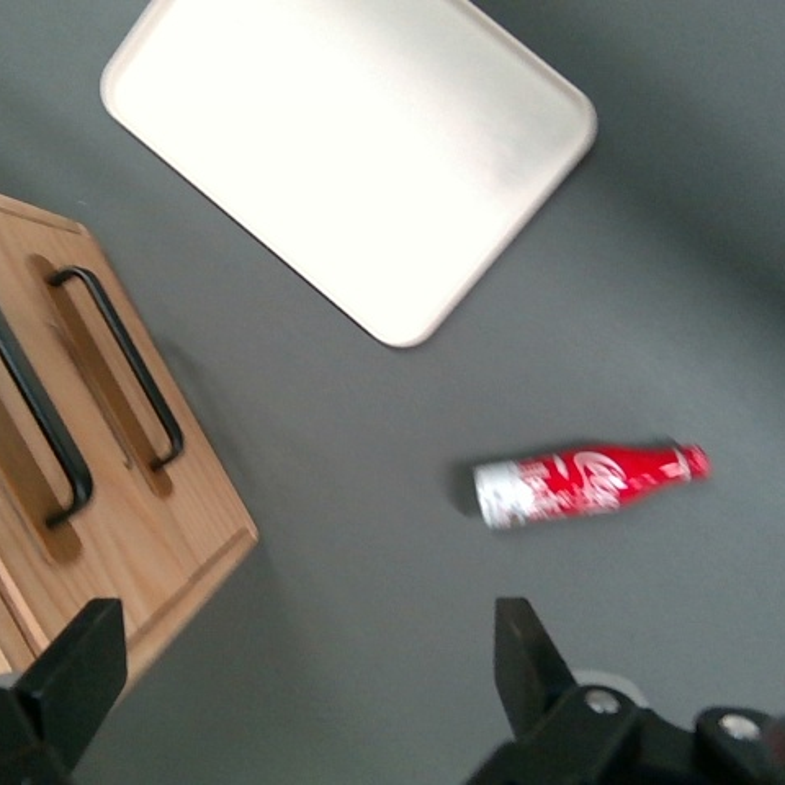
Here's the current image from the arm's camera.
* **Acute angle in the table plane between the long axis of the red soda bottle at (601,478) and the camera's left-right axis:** 10 deg
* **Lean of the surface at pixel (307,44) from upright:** 90 deg
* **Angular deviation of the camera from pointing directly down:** 6 deg
